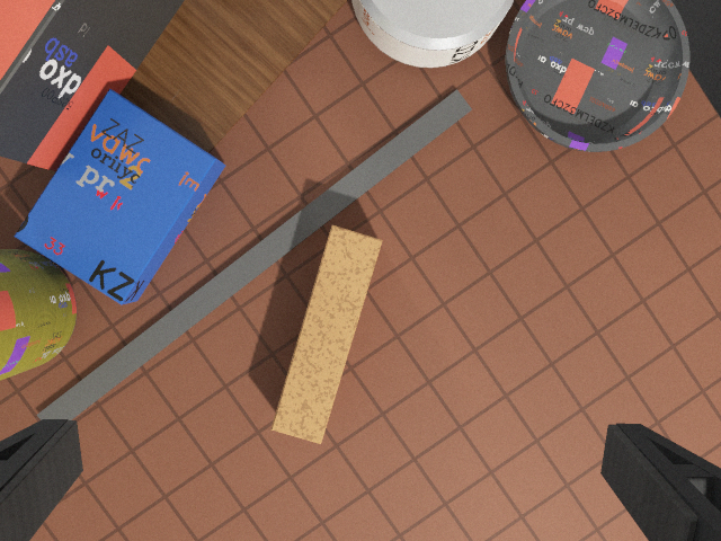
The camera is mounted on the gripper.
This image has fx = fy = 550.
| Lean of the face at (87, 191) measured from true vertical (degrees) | 90 |
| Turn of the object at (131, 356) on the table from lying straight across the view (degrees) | 38 |
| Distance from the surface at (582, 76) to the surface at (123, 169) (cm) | 25 |
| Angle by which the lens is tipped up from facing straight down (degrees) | 3 |
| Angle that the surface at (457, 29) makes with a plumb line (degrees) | 89 |
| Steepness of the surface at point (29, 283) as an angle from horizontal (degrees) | 90 |
